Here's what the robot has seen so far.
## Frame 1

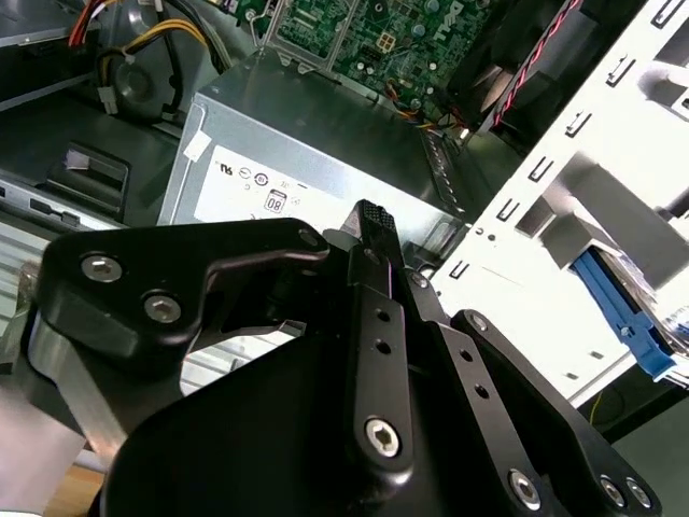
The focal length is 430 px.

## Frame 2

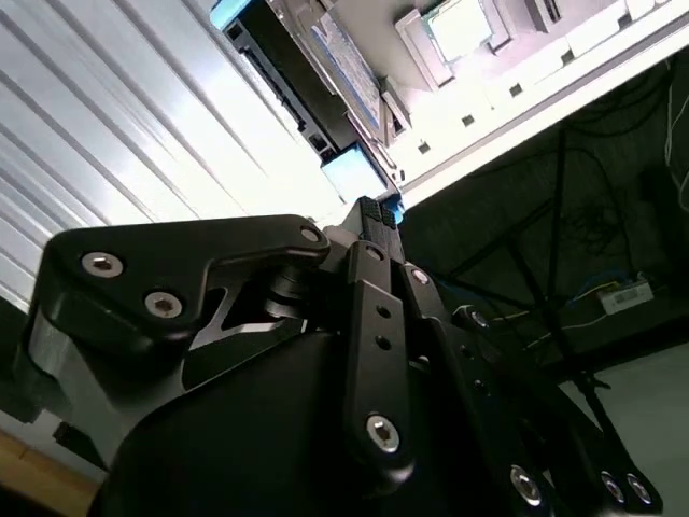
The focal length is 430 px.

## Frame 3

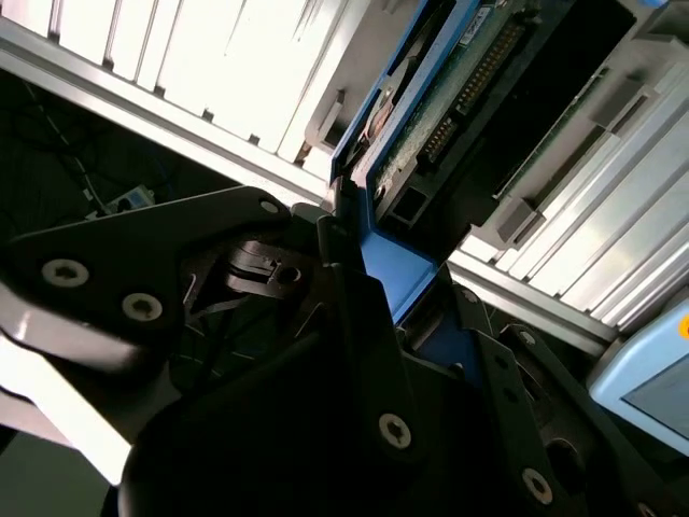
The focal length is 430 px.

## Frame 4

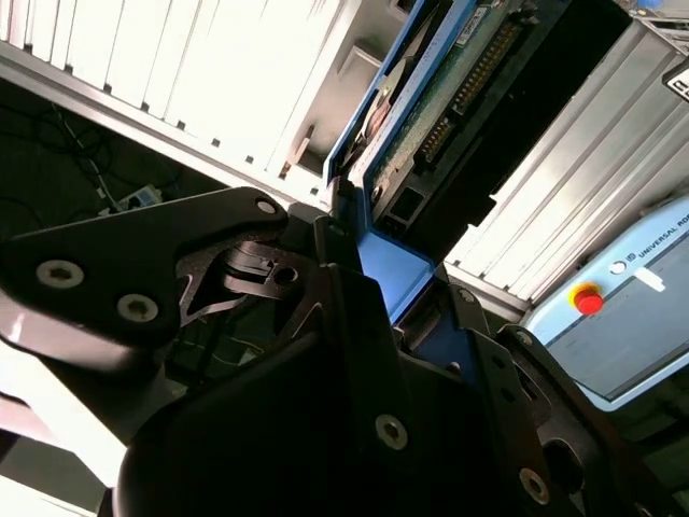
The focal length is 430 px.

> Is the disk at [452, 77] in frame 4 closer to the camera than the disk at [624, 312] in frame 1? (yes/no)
yes
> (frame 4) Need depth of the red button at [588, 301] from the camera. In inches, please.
19.5 inches
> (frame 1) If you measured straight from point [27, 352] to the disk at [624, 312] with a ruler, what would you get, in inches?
13.2 inches
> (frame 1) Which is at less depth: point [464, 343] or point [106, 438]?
point [106, 438]
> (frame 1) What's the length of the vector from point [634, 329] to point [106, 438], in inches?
12.5 inches
